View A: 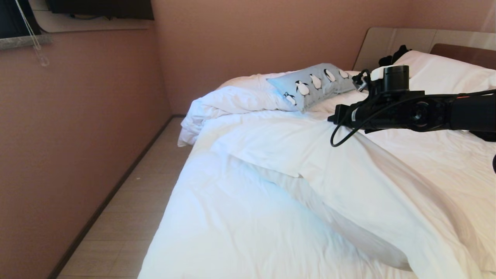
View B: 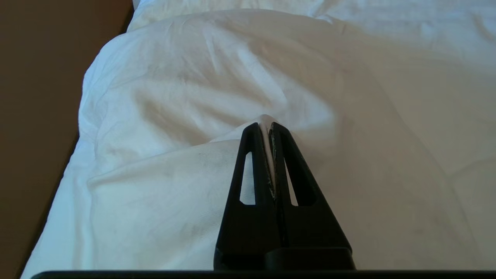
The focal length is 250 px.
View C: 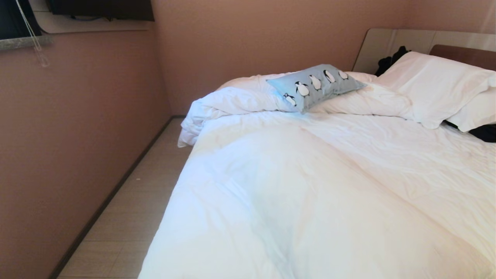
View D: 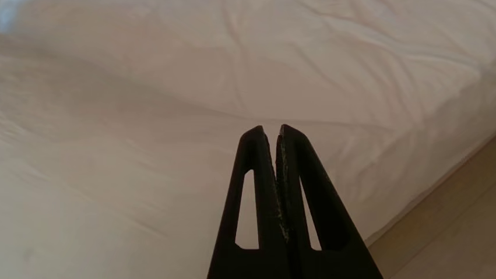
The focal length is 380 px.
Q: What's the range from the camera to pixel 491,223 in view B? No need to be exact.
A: The camera is 30 cm from pixel 491,223 in view B.
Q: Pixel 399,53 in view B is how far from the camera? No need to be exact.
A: That's 42 cm.
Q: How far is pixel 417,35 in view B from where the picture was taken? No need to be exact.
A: Close to 43 cm.
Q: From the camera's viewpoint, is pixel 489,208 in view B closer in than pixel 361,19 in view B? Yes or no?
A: Yes
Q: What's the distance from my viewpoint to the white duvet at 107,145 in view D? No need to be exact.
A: It's 33 cm away.
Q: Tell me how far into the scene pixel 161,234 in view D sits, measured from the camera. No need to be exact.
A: It's roughly 30 cm from the lens.
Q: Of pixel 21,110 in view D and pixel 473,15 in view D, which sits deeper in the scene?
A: My answer is pixel 473,15 in view D.
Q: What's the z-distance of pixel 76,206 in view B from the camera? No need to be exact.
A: Close to 47 cm.
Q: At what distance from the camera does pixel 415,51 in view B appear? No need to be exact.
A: Close to 42 cm.
